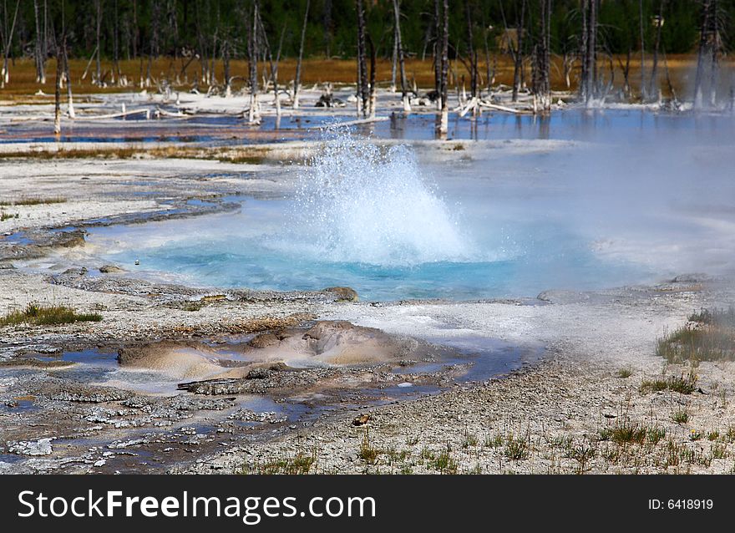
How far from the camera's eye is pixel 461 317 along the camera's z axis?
1188 centimetres

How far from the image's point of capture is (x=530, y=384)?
915 cm

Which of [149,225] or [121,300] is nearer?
[121,300]

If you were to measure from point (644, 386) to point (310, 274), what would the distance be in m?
7.13

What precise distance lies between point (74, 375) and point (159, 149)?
26.3 meters

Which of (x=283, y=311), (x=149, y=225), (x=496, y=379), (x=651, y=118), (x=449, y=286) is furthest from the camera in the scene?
(x=651, y=118)

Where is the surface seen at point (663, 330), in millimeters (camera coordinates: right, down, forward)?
(3213, 693, 11078)

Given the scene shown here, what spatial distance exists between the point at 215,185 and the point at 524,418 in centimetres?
1815

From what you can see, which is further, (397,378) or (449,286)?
(449,286)

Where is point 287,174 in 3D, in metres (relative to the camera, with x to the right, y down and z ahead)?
(-2.17, -2.51, 27.75)

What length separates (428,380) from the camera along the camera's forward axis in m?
9.38

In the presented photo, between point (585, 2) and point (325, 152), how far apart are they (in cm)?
3410

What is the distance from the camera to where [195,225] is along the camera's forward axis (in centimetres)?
1911

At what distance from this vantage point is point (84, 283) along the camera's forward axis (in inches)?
536

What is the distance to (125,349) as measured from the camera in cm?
1002

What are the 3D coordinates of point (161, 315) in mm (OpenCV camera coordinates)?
(-2381, 565, 11805)

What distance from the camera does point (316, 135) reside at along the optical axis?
4206 centimetres

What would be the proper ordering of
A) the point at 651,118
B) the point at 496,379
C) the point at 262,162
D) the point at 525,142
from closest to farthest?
1. the point at 496,379
2. the point at 262,162
3. the point at 525,142
4. the point at 651,118

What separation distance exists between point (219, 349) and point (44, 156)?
78.9 ft

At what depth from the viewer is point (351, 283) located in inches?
582

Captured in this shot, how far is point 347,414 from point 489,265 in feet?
26.2

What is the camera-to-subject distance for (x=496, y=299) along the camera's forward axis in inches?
521

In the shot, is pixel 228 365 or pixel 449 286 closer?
pixel 228 365
